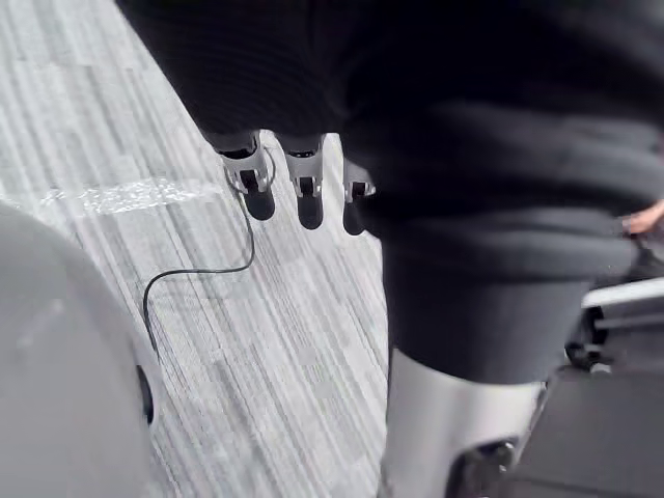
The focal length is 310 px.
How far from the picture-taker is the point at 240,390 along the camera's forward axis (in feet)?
2.035

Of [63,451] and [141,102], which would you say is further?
[141,102]

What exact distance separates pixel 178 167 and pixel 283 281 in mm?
333

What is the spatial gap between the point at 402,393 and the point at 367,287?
85.7 centimetres

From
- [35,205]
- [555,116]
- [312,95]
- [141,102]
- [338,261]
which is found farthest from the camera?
[338,261]

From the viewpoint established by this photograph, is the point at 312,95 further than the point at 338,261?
No

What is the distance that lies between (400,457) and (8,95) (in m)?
0.769

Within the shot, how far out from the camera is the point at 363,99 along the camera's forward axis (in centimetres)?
5.2

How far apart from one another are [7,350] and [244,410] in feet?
1.734

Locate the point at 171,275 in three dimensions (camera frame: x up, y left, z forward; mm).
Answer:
(-30, 324, 599)

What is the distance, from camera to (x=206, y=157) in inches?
27.65

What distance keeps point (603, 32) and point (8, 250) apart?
271mm

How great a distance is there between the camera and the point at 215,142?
0.101 m

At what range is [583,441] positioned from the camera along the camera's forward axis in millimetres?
620

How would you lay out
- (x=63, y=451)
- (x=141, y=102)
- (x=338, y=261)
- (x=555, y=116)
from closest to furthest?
(x=555, y=116)
(x=63, y=451)
(x=141, y=102)
(x=338, y=261)

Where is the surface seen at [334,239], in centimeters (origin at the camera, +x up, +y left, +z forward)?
(5.9, 1.7, 88.5)

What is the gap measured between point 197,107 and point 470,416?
3.67 inches

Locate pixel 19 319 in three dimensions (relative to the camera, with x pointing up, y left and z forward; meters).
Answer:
(-0.031, 0.170, 0.163)

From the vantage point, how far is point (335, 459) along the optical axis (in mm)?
706

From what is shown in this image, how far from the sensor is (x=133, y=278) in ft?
1.829

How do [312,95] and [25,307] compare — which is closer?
[312,95]

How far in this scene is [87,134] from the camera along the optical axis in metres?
0.564

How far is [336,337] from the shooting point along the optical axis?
2.625 ft
